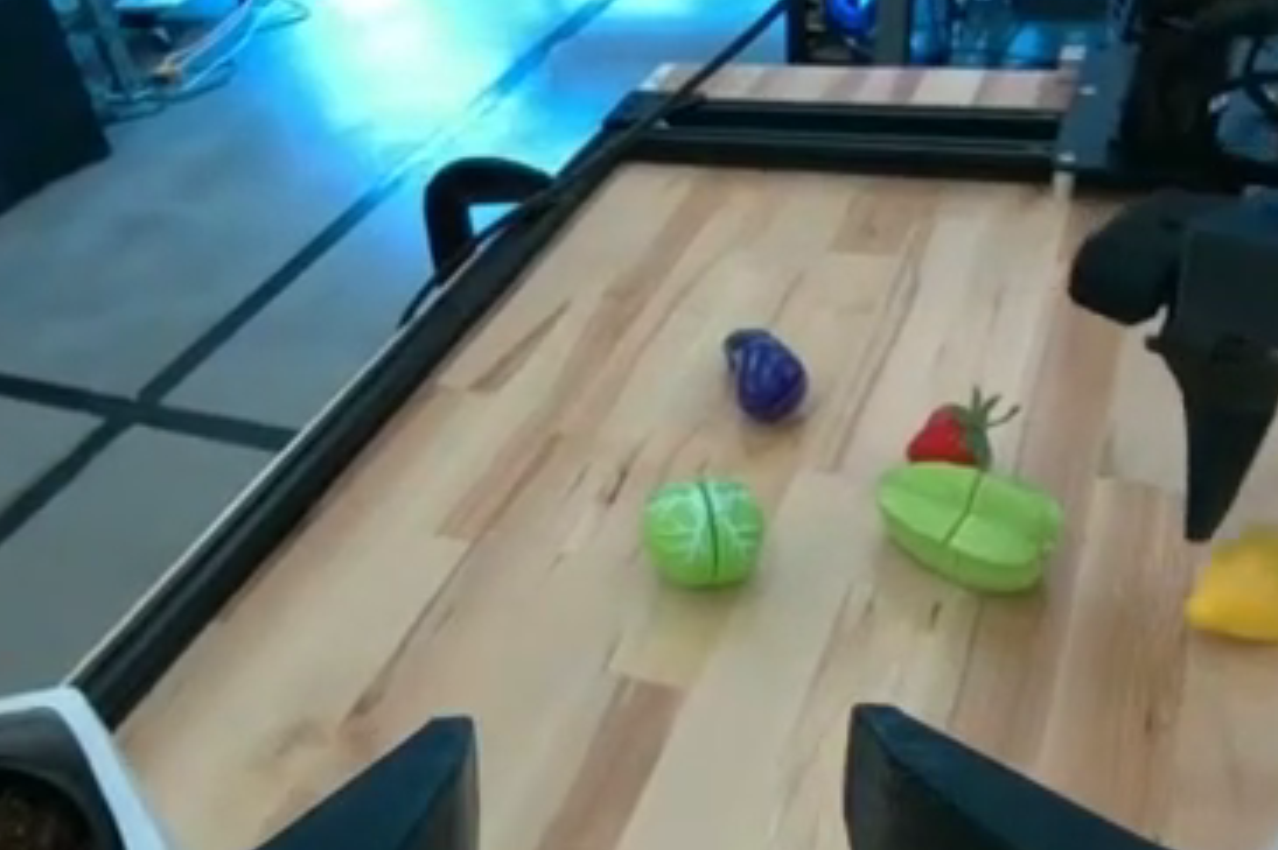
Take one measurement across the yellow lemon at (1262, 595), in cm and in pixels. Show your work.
Actual size ≈ 4.2 cm
Edge pixels: (1262, 529), (1262, 641)
Size in pixels = 641 − 529 = 112 px
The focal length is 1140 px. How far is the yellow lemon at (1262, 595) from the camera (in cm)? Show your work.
Distance = focal length × actual size / size in pixels = 1140 × 4.2 / 112 = 42.8 cm
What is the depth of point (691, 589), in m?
0.498
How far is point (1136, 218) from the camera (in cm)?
41.9
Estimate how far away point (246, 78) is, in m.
3.720
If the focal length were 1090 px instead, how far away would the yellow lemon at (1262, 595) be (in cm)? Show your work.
Distance = focal length × actual size / size in pixels = 1090 × 4.2 / 112 = 40.9 cm
